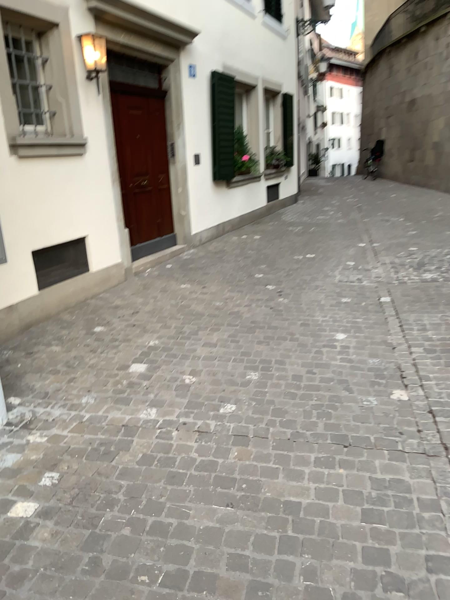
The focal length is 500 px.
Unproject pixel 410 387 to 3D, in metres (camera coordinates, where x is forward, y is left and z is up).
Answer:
(3.07, -1.13, -0.54)

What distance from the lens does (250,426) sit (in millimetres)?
2695

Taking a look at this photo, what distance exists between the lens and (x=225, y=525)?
79.3 inches

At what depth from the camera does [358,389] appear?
3053 millimetres

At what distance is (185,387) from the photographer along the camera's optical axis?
3.14m

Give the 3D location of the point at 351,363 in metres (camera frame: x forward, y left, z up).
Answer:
(3.40, -0.85, -0.44)

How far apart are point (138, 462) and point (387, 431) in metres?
1.29

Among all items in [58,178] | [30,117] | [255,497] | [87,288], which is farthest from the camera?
[87,288]

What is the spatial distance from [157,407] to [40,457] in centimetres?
69

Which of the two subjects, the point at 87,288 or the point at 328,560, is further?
the point at 87,288

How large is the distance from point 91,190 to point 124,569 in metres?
3.88

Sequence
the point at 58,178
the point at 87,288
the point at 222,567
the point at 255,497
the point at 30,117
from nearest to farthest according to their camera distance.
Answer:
the point at 222,567
the point at 255,497
the point at 30,117
the point at 58,178
the point at 87,288

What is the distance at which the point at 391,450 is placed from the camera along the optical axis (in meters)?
2.47

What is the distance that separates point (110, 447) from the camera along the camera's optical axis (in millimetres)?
2531

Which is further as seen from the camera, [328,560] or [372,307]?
[372,307]

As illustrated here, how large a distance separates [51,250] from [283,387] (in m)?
2.48

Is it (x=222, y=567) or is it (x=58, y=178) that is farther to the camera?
(x=58, y=178)

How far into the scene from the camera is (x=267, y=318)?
424 cm

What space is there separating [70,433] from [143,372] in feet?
2.52

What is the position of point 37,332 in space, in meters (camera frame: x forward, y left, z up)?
(4.04, 1.52, -0.28)

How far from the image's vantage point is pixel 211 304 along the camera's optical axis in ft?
15.1

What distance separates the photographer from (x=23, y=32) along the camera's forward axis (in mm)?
3992

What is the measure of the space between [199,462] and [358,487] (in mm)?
745
